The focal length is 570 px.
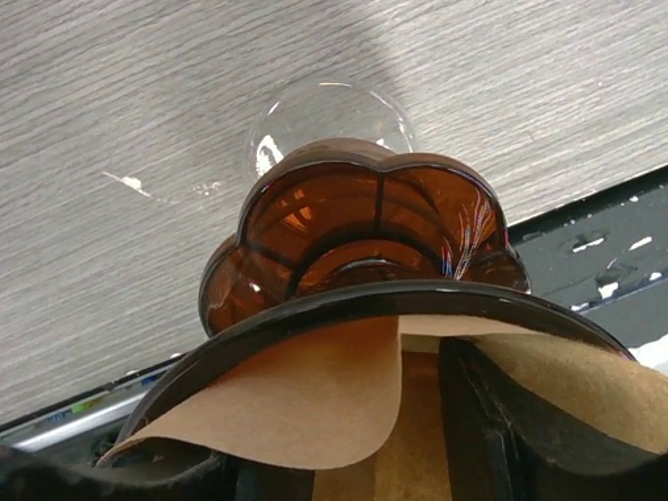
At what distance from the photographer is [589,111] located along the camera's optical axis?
28.4 centimetres

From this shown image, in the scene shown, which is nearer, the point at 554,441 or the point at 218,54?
the point at 554,441

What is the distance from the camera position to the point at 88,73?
10.65 inches

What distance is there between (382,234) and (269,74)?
153mm

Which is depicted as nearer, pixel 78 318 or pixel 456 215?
pixel 456 215

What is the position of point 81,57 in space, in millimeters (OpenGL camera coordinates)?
(-110, 85, -267)

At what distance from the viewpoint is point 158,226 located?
304 mm

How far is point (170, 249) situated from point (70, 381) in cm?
10.8

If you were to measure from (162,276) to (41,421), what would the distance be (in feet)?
0.42

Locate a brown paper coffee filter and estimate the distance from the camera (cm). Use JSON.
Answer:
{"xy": [285, 401], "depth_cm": 9.7}

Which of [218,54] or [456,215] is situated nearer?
[456,215]

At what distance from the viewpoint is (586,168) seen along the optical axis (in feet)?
0.97

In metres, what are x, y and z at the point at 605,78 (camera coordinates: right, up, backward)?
(0.137, 0.087, -0.277)

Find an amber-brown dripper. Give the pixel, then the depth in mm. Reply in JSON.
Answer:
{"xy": [364, 223], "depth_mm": 148}

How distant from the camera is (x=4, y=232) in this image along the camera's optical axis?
11.91 inches

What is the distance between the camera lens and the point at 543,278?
32.4cm

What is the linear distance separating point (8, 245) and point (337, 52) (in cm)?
19.2

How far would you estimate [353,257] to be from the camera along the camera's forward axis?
0.479ft

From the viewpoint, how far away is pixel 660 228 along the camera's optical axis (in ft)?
1.03
